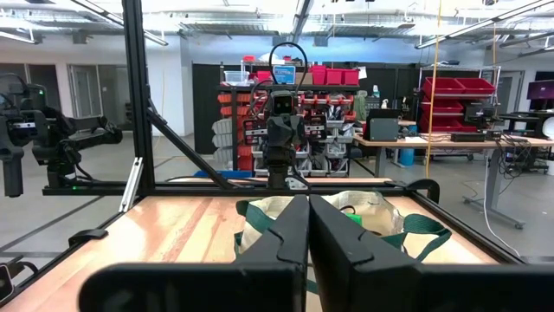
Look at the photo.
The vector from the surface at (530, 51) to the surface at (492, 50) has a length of 0.6 metres.
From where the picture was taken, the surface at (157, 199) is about 0.7 metres away.
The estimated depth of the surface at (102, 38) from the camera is 4.8 metres.
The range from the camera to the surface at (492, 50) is 4.9 metres.
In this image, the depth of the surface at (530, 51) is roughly 4.8 metres.
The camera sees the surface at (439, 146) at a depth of 2.2 metres.
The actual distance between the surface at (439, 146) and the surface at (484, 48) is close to 4.1 metres.
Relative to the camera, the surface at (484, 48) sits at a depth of 5.0 metres.
